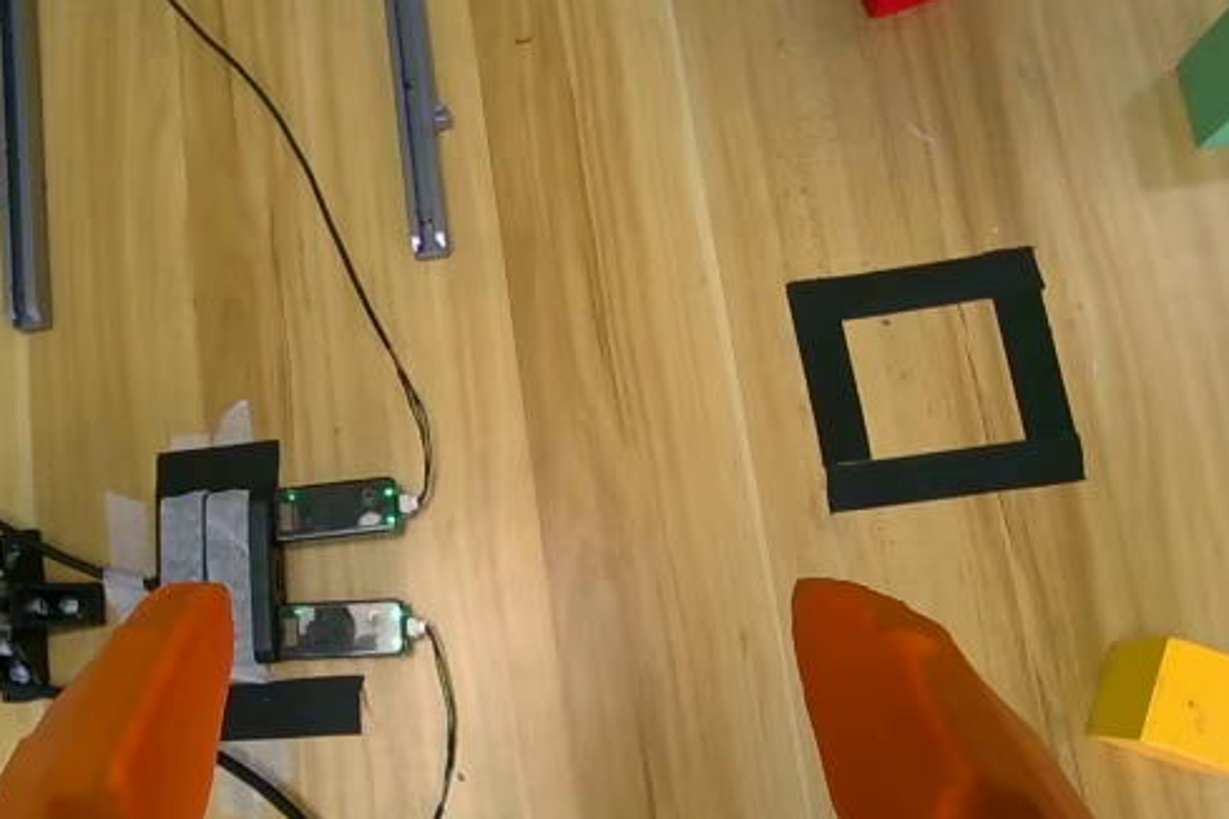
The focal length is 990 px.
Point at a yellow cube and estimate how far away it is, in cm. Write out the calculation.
Position in the image: (1187, 704)
Endpoints: (1169, 758), (1206, 649)
Span in pixels = sqrt((1206 - 1169)^2 + (758 - 649)^2) = 115 px
Real span ≈ 4.1 cm
Distance from the camera = focal length * real span / span in pixels = 990 * 4.1 / 115 = 35.3 cm
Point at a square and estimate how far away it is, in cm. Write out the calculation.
Position in the image: (1046, 458)
Endpoints: (809, 401), (1055, 363)
Span in pixels = sqrt((1055 - 809)^2 + (401 - 363)^2) = 249 px
Real span ≈ 10.1 cm
Distance from the camera = focal length * real span / span in pixels = 990 * 10.1 / 249 = 40.2 cm
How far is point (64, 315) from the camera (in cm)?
45.7
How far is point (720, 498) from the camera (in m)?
0.41
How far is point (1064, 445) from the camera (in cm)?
39.8
